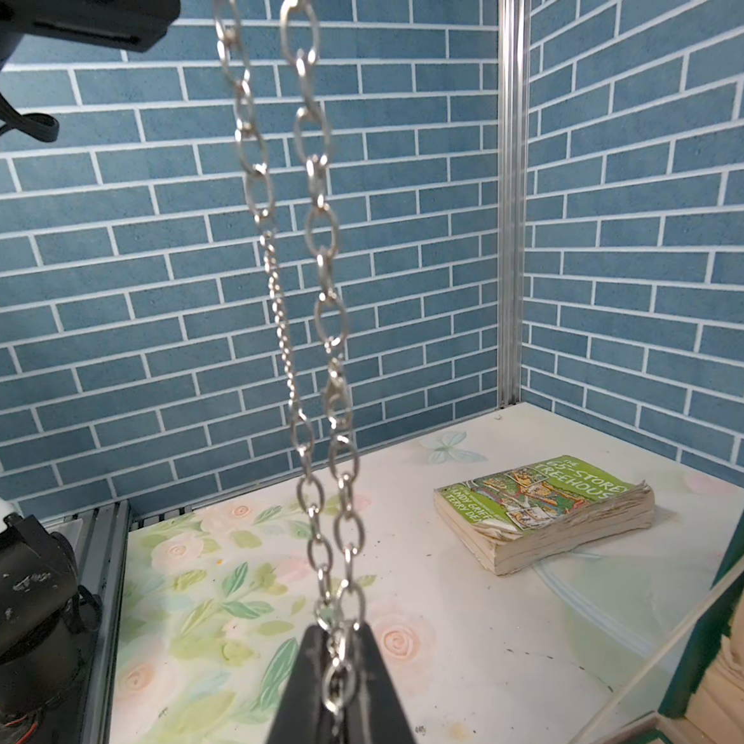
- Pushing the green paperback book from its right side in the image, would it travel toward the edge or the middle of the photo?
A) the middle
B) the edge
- A
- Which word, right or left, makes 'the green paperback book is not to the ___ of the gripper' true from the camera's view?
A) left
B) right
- A
